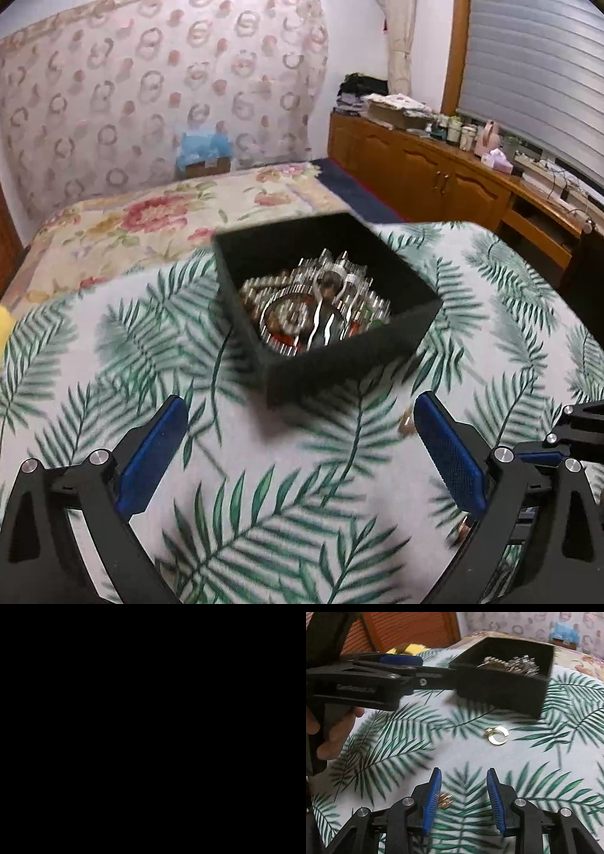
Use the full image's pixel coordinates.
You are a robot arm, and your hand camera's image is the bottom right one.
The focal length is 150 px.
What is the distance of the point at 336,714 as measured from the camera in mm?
114

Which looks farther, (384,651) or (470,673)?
(384,651)

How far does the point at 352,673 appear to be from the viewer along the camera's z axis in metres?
0.072

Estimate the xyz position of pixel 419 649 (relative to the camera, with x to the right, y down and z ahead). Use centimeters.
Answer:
(-18.2, -41.6, 67.8)

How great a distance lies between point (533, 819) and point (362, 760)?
0.720 feet

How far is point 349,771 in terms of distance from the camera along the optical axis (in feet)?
0.616

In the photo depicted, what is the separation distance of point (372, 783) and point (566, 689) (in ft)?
1.020

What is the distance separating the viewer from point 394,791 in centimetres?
15.4

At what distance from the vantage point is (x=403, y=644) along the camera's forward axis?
0.657 meters

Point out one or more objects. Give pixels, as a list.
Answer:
- gold ring (498,736)

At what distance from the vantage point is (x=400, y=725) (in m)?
0.221

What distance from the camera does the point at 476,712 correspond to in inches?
7.97

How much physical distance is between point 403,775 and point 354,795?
0.267ft

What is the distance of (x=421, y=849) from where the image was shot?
0.109 meters

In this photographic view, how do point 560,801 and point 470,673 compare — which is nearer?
point 560,801

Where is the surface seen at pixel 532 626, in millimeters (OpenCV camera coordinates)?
(948, -1351, 1421)

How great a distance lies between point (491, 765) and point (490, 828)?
0.063 meters

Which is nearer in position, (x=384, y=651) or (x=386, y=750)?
(x=386, y=750)
